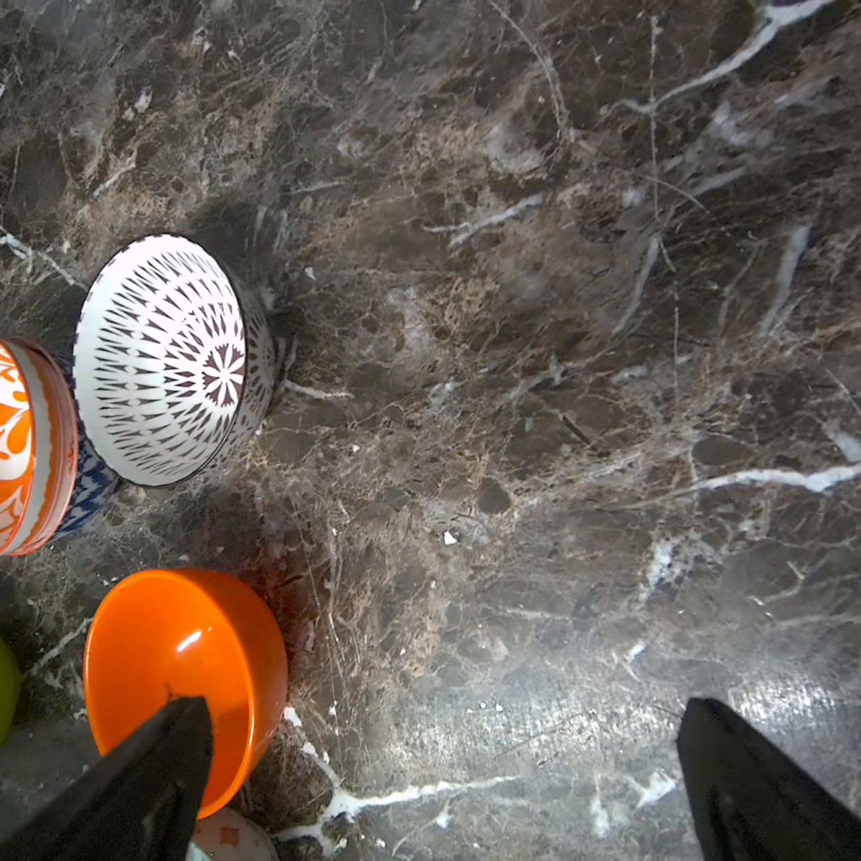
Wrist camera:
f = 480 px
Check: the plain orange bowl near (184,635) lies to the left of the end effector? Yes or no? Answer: Yes
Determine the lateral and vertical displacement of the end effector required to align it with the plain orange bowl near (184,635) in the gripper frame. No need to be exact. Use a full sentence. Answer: It's 15 cm left and 13 cm down in the gripper's frame.
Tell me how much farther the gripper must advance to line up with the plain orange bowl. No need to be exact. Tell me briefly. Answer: About 14 cm along the axis.
